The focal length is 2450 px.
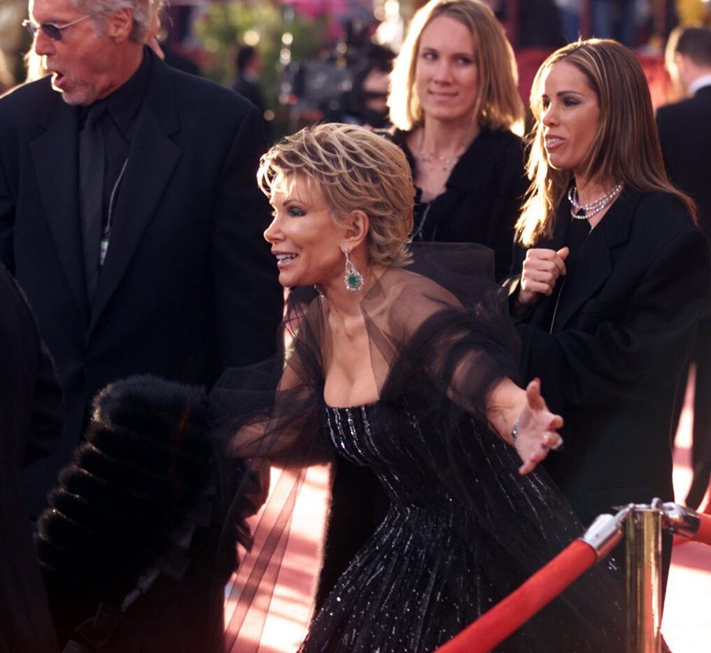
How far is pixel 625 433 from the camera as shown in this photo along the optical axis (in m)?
6.12

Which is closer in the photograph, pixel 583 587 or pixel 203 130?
pixel 583 587

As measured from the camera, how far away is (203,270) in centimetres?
709

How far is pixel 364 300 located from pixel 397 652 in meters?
0.81

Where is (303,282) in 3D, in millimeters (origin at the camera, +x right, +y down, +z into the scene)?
(-119, -100, 5613)

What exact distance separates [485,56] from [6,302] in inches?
150

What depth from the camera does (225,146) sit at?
7.05m

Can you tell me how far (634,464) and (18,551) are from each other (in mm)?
1896

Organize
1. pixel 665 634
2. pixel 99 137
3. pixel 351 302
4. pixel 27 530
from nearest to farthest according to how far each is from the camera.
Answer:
pixel 27 530
pixel 351 302
pixel 99 137
pixel 665 634

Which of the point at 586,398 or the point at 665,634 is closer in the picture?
the point at 586,398

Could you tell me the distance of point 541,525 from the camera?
530 cm

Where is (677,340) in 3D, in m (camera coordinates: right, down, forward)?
(0.78, 0.03, 5.96)

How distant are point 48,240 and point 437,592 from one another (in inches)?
78.1

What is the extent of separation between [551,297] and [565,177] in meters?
0.46

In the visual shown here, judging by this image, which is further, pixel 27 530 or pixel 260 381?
pixel 260 381

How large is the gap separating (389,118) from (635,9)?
15.5m

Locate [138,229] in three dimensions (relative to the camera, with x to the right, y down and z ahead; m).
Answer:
(-0.61, -0.27, 6.85)

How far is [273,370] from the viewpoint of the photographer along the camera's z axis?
19.6ft

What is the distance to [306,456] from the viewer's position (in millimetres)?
5793

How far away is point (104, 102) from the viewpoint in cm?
700

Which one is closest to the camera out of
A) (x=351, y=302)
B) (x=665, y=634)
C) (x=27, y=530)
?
(x=27, y=530)

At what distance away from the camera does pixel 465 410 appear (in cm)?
518

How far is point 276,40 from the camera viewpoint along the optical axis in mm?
28168
